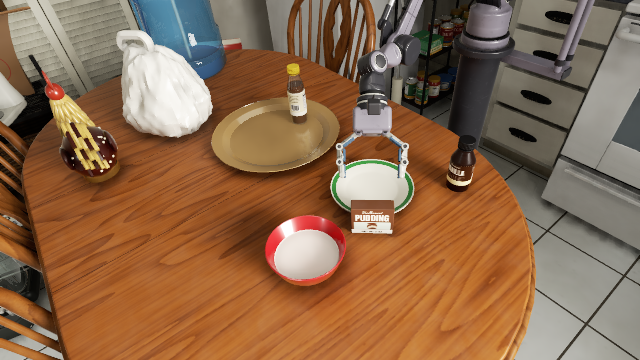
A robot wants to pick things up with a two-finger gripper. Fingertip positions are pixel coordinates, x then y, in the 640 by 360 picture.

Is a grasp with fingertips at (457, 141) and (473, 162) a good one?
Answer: Yes

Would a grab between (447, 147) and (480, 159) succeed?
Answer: Yes

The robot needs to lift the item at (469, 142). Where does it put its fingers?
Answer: [[451, 150], [478, 155]]

